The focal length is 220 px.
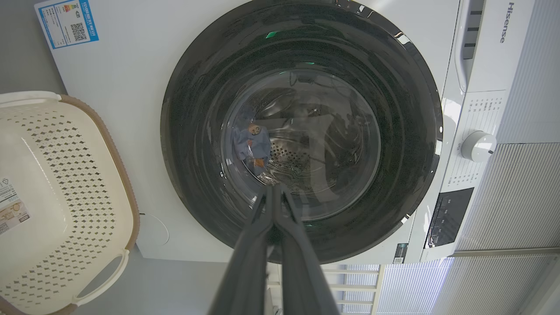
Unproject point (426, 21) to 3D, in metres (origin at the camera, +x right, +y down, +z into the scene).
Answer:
(0.200, -0.177, 0.281)

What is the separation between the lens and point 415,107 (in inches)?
11.26

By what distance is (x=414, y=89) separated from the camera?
10.89 inches

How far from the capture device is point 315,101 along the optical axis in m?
0.385

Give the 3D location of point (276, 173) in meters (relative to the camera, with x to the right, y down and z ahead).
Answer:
(-0.005, 0.046, 0.471)

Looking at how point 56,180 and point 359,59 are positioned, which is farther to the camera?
point 56,180

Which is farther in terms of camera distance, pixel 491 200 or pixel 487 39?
pixel 491 200

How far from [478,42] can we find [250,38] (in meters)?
0.319

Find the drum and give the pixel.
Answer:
(288, 153)

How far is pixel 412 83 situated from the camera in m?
0.276

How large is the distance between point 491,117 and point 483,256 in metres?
1.379

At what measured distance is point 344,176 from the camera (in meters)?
0.411

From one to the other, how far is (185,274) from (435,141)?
2.779 feet

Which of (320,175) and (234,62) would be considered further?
(320,175)

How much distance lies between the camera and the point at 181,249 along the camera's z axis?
1.686ft

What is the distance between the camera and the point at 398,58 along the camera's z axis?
281mm

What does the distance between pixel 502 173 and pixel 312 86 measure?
1.245m

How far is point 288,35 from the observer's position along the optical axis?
295mm
